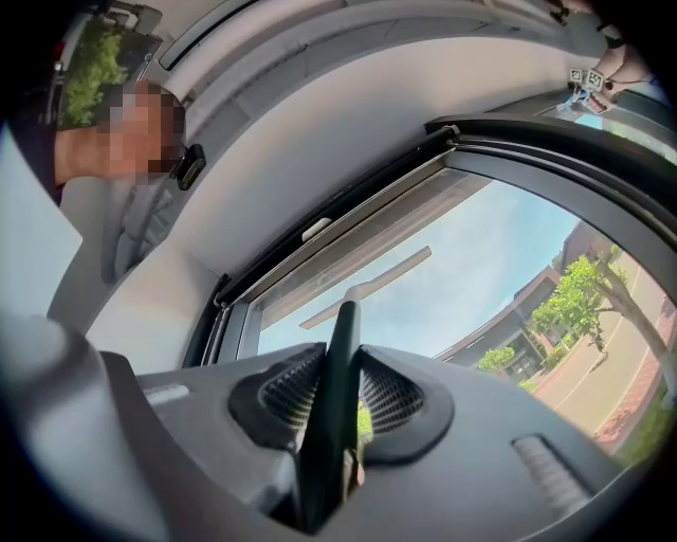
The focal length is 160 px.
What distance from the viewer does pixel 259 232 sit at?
0.485m

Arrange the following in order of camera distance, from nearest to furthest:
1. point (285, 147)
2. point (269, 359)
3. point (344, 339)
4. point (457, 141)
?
point (269, 359), point (344, 339), point (457, 141), point (285, 147)

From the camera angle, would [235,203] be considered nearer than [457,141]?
No

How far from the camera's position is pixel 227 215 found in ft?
1.401

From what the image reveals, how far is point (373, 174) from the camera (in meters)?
0.333

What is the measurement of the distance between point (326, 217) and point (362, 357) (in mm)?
306

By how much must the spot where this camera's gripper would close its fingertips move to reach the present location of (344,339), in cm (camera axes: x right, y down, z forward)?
(0.8, -0.2, 0.4)

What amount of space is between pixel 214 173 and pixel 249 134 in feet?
0.477

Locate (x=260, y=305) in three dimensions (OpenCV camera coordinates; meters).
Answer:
(-0.286, 0.128, 0.525)

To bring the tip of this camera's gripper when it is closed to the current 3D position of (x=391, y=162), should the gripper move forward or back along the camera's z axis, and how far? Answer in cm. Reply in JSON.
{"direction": "forward", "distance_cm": 21.7}

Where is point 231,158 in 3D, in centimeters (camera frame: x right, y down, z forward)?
(-30.3, -30.1, 33.7)

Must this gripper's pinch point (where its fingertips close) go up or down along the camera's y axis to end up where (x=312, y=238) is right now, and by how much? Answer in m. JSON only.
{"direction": "up", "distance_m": 0.122}

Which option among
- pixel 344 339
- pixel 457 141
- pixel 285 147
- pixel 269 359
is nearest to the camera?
pixel 269 359

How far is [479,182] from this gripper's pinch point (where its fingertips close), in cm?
45.2

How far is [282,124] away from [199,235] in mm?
435

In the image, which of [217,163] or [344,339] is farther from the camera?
[217,163]

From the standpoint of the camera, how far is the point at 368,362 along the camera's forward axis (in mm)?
93

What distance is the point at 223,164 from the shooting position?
1.118 feet

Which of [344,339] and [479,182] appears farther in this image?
[479,182]

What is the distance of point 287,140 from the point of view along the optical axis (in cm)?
34.8

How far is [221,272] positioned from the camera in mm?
537

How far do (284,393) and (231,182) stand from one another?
0.523 m

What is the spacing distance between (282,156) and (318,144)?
0.334 feet

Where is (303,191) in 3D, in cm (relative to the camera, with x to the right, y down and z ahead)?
(-11.5, -22.8, 44.0)

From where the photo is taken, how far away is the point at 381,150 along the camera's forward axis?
15.98 inches

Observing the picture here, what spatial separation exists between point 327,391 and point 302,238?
0.330 m

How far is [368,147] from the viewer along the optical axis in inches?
15.61
